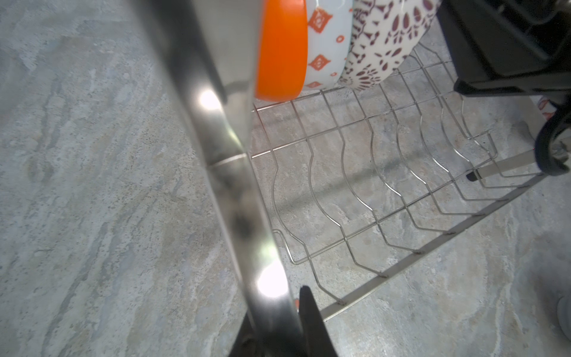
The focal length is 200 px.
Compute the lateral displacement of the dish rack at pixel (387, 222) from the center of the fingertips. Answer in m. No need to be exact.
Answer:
right by 0.13 metres
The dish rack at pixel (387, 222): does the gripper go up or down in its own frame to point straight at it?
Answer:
down
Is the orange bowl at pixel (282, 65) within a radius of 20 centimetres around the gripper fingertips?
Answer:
yes
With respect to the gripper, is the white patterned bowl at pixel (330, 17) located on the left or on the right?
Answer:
right
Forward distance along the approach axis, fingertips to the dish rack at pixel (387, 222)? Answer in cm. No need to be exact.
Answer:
12 centimetres
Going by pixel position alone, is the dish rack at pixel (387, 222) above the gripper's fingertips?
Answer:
yes
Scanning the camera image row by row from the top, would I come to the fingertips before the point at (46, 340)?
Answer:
yes
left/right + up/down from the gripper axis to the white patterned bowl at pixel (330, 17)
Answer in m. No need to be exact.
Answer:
right by 0.03 metres, then up by 0.11 metres
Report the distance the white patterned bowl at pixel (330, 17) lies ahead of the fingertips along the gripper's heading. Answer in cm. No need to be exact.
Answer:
7 centimetres
